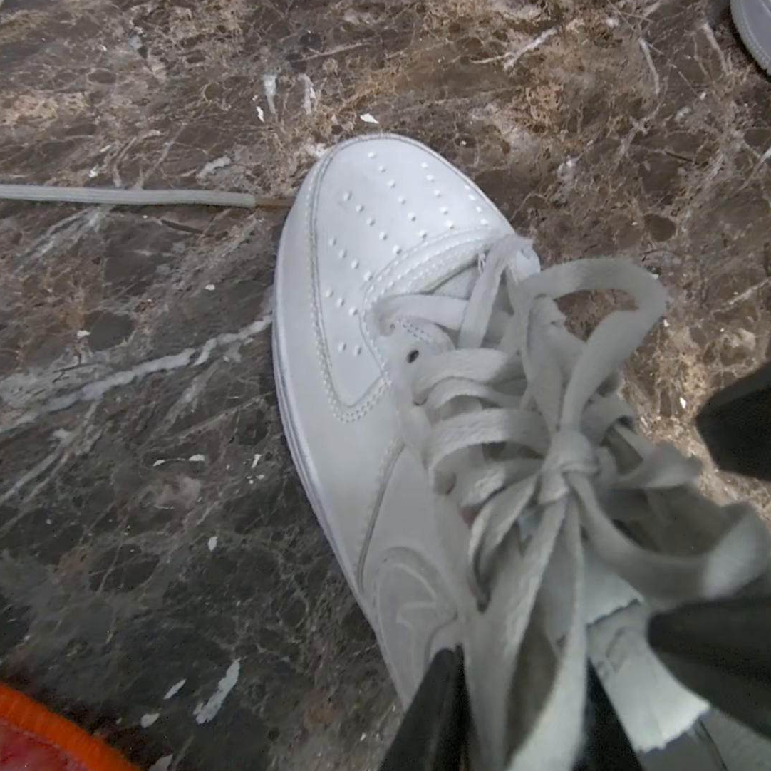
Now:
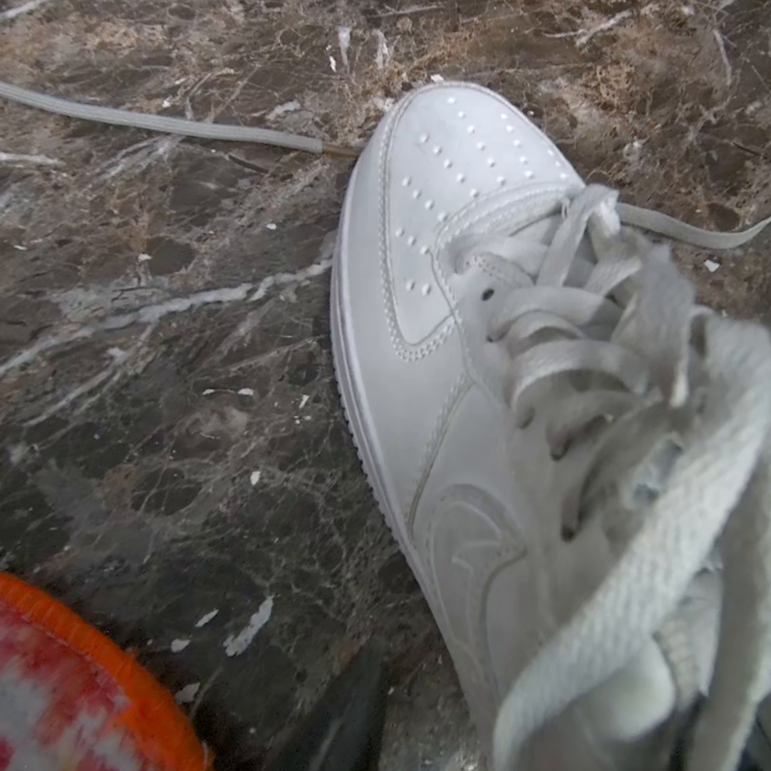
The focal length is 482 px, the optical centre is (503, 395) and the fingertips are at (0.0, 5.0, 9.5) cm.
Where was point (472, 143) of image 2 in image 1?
[392, 198]
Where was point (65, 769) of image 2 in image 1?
out of view
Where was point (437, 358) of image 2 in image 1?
[372, 420]
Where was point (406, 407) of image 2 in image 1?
[347, 468]
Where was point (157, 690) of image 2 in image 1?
[128, 770]
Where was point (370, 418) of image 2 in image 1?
[316, 478]
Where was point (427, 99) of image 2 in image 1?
[347, 155]
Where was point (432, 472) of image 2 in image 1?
[374, 533]
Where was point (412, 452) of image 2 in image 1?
[355, 513]
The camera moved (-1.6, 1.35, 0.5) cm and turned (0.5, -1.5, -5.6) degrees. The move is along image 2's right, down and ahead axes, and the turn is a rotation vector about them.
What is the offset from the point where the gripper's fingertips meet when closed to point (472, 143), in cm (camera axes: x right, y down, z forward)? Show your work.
Match in image 1: (392, 198)
Lens distortion: small
Without the rotation = (392, 198) rotated by (-0.5, 1.5, 5.6) degrees = (425, 195)
Disparity in y = 195 - 143 = 52 px
Pixels from centre = 195 - 395 = -200 px
Depth = (focal length * move down - pixels from centre * move ahead) / disparity = (482 * 1.35 - (-200) * 0.5) / 52 = (650.7 - (-100)) / 52 = 750.7 / 52 = 14.4 cm
Right of the camera ~ -0.9 cm
Down from the camera ~ -7.1 cm
From the fingertips = (right, down, depth) - fingertips = (-0.9, -7.1, 14.4) - (0.0, 5.0, 9.5) = (-0.9, -12.1, 4.9) cm
Between the fingers? no
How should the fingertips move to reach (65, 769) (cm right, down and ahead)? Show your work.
Match in image 1: out of view, so can't triangulate
Depth by eye ~ 12.5 cm
Right of the camera ~ -11.4 cm
Down from the camera ~ 9.2 cm
From the fingertips = (right, down, depth) - fingertips = (-11.4, 9.2, 12.5) - (0.0, 5.0, 9.5) = (-11.4, 4.2, 3.0) cm
Between the fingers? no
